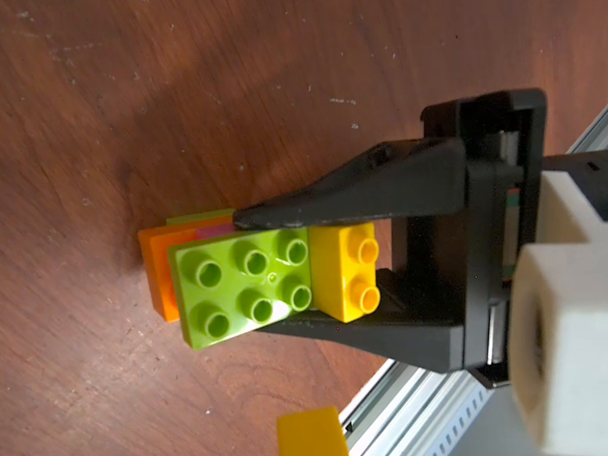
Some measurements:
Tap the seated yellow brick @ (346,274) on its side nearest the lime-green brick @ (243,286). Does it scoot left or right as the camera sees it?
right

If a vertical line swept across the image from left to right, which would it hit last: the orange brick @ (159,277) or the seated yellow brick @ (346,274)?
the seated yellow brick

